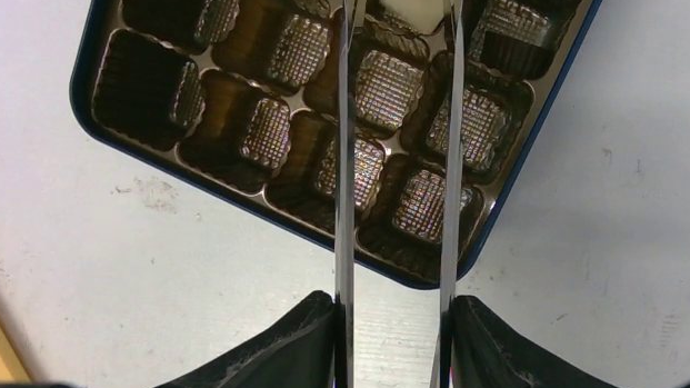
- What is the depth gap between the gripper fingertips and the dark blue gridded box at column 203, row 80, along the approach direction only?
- 97 mm or so.
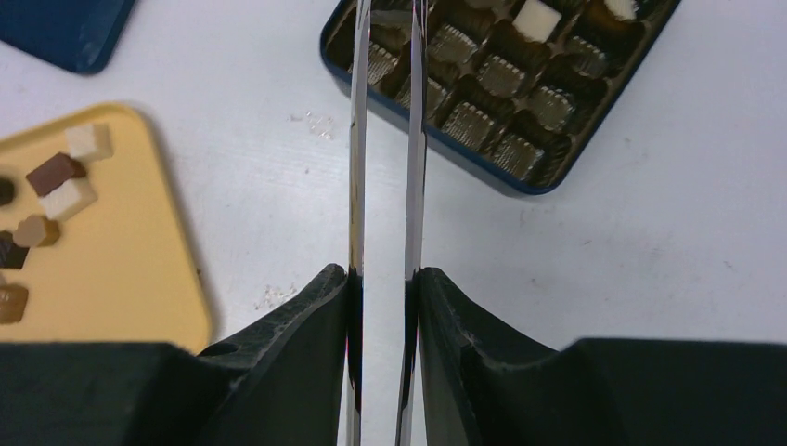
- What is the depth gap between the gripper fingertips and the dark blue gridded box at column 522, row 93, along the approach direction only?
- 160 mm or so.
